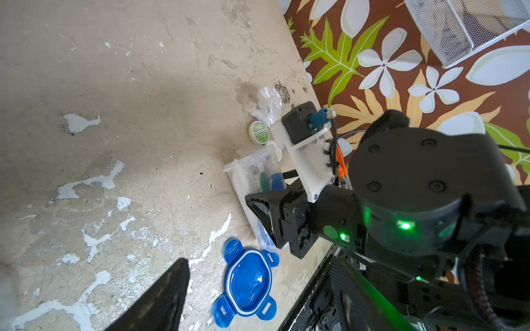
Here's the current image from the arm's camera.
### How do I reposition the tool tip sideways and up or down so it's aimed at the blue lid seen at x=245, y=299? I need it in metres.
Left by 0.027 m; down by 0.213 m.

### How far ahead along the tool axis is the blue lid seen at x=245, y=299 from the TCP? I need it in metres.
0.103 m.

